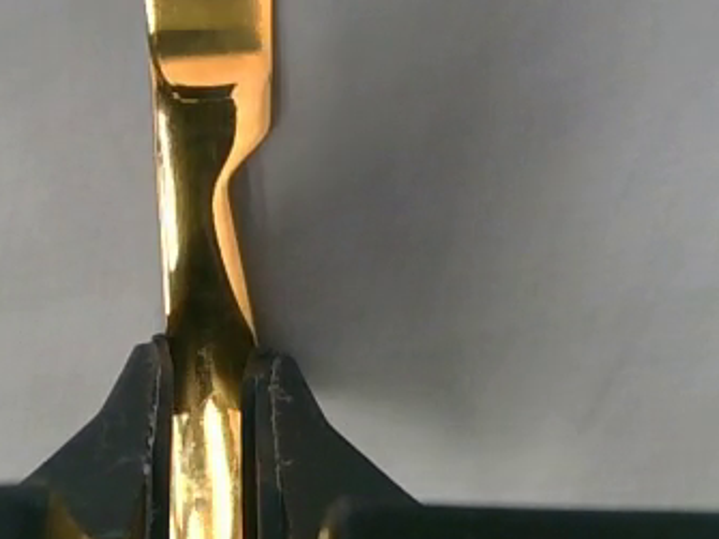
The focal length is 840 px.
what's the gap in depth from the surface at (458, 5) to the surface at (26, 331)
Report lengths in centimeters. 4 cm.
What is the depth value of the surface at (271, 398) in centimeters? 12 cm.
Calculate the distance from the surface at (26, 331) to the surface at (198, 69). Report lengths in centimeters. 7 cm.
